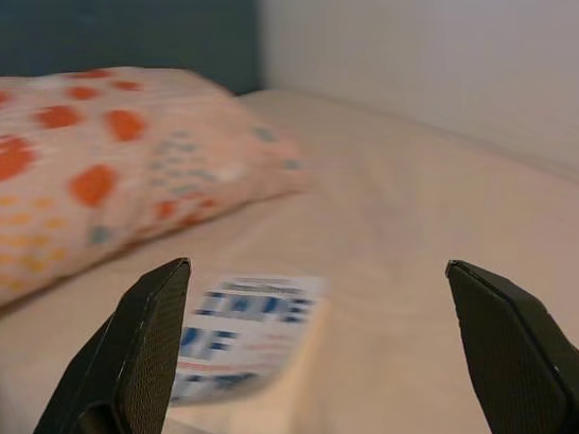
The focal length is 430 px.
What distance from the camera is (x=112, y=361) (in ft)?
0.230

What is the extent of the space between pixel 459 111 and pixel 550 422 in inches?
34.40

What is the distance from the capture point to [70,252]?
48.9 cm

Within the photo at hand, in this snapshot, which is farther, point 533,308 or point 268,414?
point 268,414

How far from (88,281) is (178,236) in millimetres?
135

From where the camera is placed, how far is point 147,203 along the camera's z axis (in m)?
0.547

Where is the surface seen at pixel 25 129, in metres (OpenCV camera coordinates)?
(-0.322, -0.106, 0.521)

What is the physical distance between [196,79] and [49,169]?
1.169ft

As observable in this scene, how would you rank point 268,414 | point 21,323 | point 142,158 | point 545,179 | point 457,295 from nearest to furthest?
point 457,295
point 268,414
point 21,323
point 142,158
point 545,179

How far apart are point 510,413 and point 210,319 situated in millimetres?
412

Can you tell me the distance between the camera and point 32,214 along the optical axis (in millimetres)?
464

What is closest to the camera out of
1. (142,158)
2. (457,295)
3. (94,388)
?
(94,388)

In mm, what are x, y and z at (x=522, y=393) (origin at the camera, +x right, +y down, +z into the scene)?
(42, 32, 78)

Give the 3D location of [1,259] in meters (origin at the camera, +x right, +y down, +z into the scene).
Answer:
(-0.297, 0.044, 0.439)

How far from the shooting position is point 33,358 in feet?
1.427

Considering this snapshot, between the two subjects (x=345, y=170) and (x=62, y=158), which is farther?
(x=345, y=170)

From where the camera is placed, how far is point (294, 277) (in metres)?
0.503

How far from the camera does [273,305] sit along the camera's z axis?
46.9 cm

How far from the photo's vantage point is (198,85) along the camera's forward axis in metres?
0.743

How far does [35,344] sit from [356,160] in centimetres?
57.6

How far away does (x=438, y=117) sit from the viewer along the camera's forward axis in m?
0.884

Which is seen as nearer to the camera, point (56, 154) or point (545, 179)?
point (56, 154)

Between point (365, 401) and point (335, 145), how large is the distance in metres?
0.528
